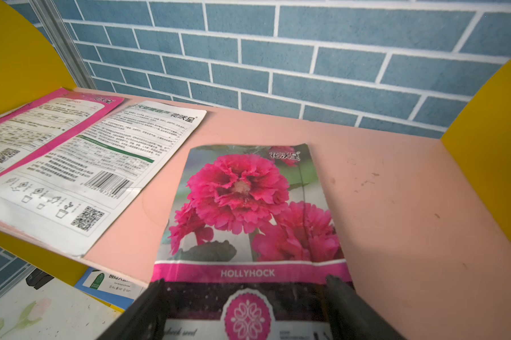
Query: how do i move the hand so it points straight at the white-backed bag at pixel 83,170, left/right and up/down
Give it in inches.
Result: left 5.5 in, then up 0.7 in
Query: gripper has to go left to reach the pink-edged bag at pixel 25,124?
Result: yep
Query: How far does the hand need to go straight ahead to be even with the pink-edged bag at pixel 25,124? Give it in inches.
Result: 6.2 in
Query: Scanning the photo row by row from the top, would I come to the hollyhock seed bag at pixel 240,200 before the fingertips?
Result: yep
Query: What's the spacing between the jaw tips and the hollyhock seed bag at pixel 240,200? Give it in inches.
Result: 1.9 in
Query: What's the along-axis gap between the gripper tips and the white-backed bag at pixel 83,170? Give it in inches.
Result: 3.5 in
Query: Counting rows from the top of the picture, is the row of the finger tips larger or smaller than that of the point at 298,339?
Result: smaller
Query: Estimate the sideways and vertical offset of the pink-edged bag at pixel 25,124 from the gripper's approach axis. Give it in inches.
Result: left 9.8 in, then up 1.6 in
